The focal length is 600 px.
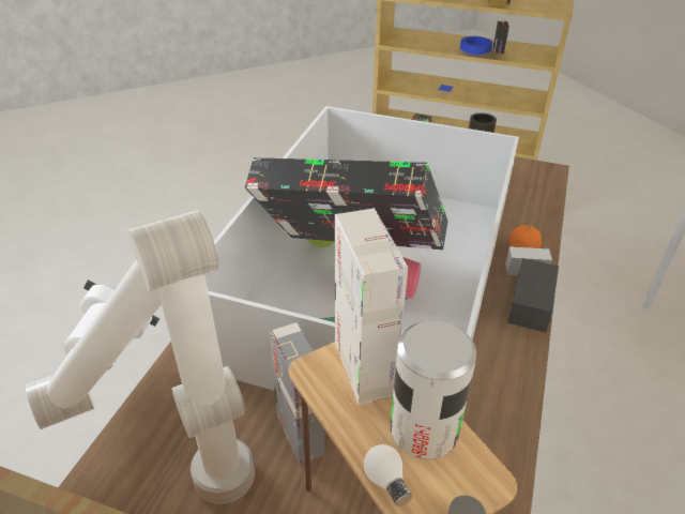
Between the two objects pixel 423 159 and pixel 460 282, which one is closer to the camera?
pixel 460 282

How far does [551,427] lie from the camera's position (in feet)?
5.539

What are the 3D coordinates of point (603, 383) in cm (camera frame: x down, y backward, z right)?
(38.1, -181.0, 78.3)

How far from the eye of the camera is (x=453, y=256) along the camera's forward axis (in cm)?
115.0

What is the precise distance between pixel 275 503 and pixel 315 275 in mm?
439

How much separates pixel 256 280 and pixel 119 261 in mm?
1327

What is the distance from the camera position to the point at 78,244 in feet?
7.578

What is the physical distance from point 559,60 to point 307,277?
4.356ft

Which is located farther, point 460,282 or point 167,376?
point 460,282

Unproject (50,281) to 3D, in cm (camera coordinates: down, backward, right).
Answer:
(8.6, -214.7, -103.9)

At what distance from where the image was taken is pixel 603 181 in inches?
106.03

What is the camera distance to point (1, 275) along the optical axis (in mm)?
2167

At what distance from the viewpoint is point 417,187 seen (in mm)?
848

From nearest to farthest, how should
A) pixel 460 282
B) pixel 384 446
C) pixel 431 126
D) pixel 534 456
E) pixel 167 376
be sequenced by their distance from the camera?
pixel 384 446 → pixel 534 456 → pixel 167 376 → pixel 460 282 → pixel 431 126

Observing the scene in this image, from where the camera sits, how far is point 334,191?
889 mm

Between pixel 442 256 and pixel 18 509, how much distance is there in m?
0.794

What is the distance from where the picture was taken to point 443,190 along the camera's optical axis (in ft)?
4.240

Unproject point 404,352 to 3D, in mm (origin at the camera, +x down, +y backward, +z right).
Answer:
(80, -502, 51)

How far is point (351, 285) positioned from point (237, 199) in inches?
81.87

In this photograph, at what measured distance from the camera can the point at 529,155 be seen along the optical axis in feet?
7.155

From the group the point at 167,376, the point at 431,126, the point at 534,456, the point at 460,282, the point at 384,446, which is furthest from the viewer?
the point at 431,126

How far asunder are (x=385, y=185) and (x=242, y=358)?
32.6 centimetres

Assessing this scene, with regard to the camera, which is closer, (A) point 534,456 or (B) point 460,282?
(A) point 534,456
